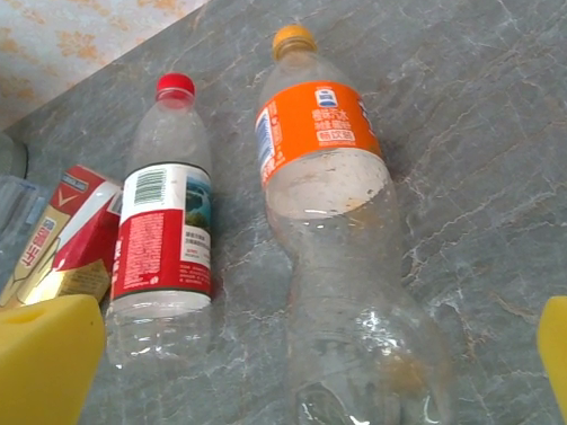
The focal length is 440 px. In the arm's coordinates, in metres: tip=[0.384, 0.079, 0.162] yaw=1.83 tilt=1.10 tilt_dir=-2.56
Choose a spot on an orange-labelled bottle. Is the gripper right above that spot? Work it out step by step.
Orange-labelled bottle: pixel (331, 222)
Where the gripper would land: (492, 372)
Gap right in the image ≈ -0.047 m
Gap up in the image ≈ 0.062 m
Image right, in the arm's axes = (cos(yaw), sin(yaw)) = (cos(1.83), sin(1.83)) = (-0.256, 0.967)
Image up, in the arm's axes = (-sin(yaw), cos(yaw)) = (-0.967, -0.256)
Move = gap right × image right + gap up × image up = -0.047 × (-0.256, 0.967) + 0.062 × (-0.967, -0.256) = (-0.048, -0.061) m
Target = tip + move = (0.384, 0.079) + (-0.048, -0.061) = (0.336, 0.018) m
Length of the move = √((-0.048)² + (-0.061)²) = 0.078 m
Lined up (within 0.02 m)? 0.078 ≥ 0.02, so no
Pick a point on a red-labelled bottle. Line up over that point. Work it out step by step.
Red-labelled bottle: pixel (162, 233)
Where the gripper would land: (492, 372)
Gap right in the image ≈ -0.175 m
Gap up in the image ≈ 0.085 m
Image right, in the arm's axes = (cos(yaw), sin(yaw)) = (cos(1.83), sin(1.83)) = (-0.256, 0.967)
Image up, in the arm's axes = (-sin(yaw), cos(yaw)) = (-0.967, -0.256)
Move = gap right × image right + gap up × image up = -0.175 × (-0.256, 0.967) + 0.085 × (-0.967, -0.256) = (-0.037, -0.191) m
Target = tip + move = (0.384, 0.079) + (-0.037, -0.191) = (0.347, -0.112) m
Length of the move = √((-0.037)² + (-0.191)²) = 0.195 m
Lined up before the move (within 0.02 m)? 0.195 ≥ 0.02, so no
